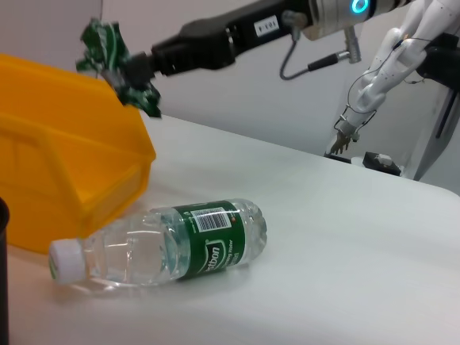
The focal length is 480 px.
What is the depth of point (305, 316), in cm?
40.6
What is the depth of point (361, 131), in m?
2.661
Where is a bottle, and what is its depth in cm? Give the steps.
Position in the image: (157, 246)
Opposite edges: (51, 271), (265, 221)
Size in the image = sqrt((265 - 51)^2 + (271 - 221)^2) = 220 px
Physical size: about 18.0 cm
Depth = focal length * physical size / size in the image = 480 * 18.0 / 220 = 39.3 cm
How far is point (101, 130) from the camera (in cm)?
48.0
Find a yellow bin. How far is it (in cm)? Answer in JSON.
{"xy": [78, 154], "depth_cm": 49.1}
